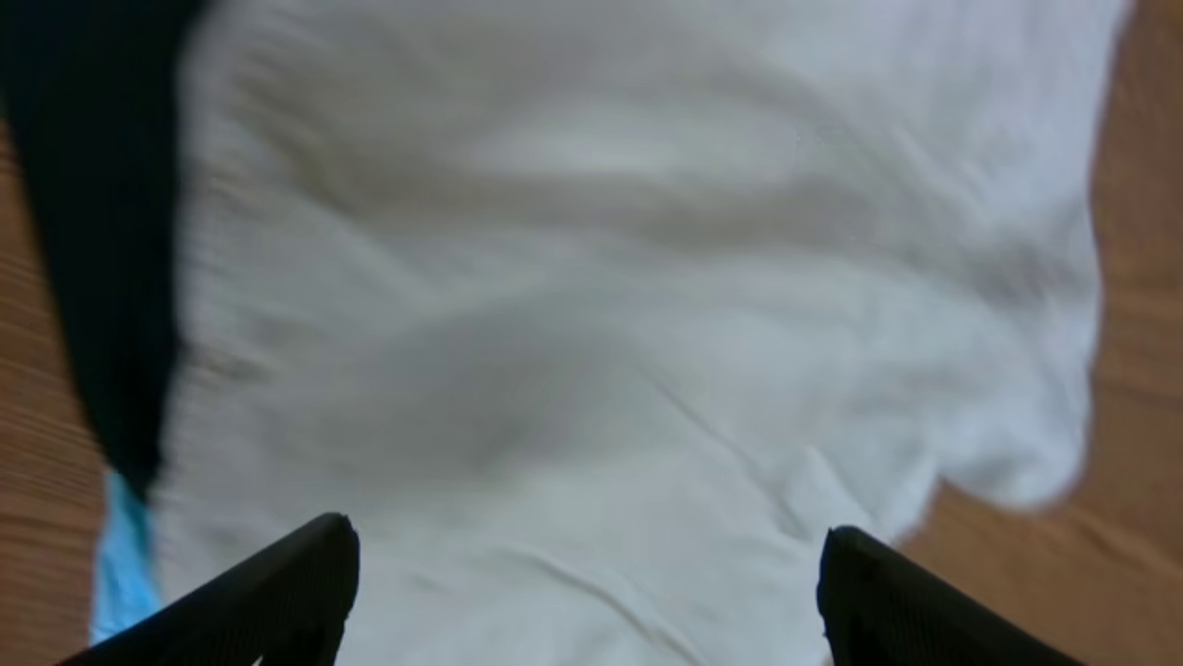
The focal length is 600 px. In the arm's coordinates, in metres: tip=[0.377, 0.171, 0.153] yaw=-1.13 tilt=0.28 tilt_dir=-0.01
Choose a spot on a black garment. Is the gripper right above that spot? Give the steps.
Black garment: pixel (93, 49)
Spot straight below the gripper: (545, 343)
Error right in the image: about -0.150 m
Error up in the image: about 0.104 m
Image right, in the arm's axes = (cos(yaw), sin(yaw)) = (cos(-1.13), sin(-1.13)) = (0.427, -0.904)
Image up, in the arm's axes = (-sin(yaw), cos(yaw)) = (0.904, 0.427)
Move = error right * image right + error up * image up = -0.150 * (0.427, -0.904) + 0.104 * (0.904, 0.427) = (0.030, 0.180) m
Goal = tip + move = (0.377, 0.171) + (0.030, 0.180) = (0.407, 0.351) m
Length of the move = sqrt(0.030^2 + 0.180^2) = 0.182 m
Lined up (within 0.02 m)? 0.182 >= 0.02, so no
